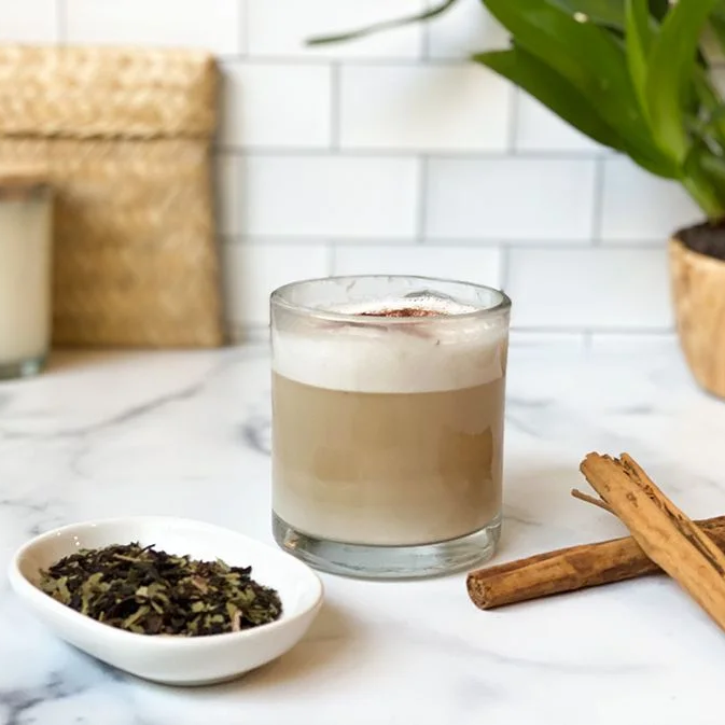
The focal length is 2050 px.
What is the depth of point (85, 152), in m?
1.046
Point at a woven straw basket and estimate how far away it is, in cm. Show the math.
Location: (113, 181)
Endpoints: (53, 47), (184, 346)
Size in pixels = sqrt((184 - 53)**2 + (346 - 47)**2) = 326 px
Physical size ~ 16.6 cm
Distance = focal length * physical size / size in pixels = 2050 * 16.6 / 326 = 104.4 cm
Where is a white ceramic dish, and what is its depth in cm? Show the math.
Location: (175, 647)
Endpoints: (10, 577), (315, 615)
Size in pixels = sqrt((315 - 10)**2 + (615 - 577)**2) = 307 px
Physical size ~ 9.8 cm
Distance = focal length * physical size / size in pixels = 2050 * 9.8 / 307 = 65.4 cm
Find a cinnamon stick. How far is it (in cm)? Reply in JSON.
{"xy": [603, 563], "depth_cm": 72.7}
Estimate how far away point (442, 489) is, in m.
0.734
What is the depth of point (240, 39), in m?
1.054
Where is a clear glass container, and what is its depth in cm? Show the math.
Location: (388, 423)
Endpoints: (388, 278), (390, 575)
Size in pixels = sqrt((390 - 388)**2 + (575 - 278)**2) = 297 px
Physical size ~ 10.6 cm
Distance = focal length * physical size / size in pixels = 2050 * 10.6 / 297 = 73.2 cm
